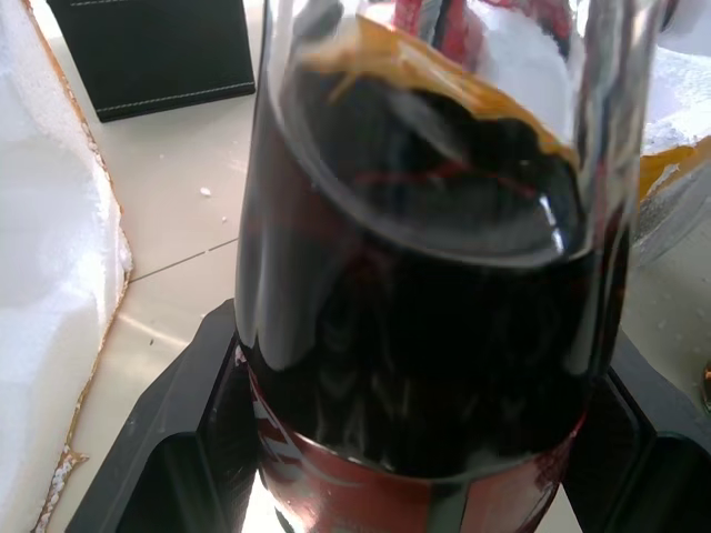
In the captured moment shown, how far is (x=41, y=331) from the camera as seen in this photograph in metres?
0.161

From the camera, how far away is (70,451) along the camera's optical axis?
0.515 ft

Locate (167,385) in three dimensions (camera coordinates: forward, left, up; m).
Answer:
(0.064, 0.028, -0.018)

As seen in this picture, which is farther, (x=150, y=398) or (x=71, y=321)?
(x=71, y=321)

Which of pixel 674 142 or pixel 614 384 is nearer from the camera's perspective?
pixel 614 384

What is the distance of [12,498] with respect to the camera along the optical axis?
0.133 m

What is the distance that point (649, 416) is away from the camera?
59mm

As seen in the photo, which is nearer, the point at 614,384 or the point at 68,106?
the point at 614,384

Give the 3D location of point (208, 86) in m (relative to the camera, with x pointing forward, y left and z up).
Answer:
(0.358, 0.122, 0.149)

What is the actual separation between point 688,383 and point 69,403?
0.245 m

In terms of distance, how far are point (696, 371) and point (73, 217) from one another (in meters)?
0.273

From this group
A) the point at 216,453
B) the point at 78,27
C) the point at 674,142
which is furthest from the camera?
the point at 78,27

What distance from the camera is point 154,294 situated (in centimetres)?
21.5

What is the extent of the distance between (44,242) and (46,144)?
3.9cm

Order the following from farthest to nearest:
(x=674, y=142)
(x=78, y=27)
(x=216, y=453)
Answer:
(x=78, y=27), (x=674, y=142), (x=216, y=453)

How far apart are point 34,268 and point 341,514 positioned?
0.164 metres

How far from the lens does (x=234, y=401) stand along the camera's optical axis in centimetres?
6.5

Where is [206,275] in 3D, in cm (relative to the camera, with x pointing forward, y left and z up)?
(22.4, 7.7, -0.4)

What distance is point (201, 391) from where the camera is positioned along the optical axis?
0.205 ft

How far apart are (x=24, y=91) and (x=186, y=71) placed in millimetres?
205

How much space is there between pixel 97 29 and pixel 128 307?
0.728ft

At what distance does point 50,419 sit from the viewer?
0.152 metres

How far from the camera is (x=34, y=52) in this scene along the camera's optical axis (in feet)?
0.537
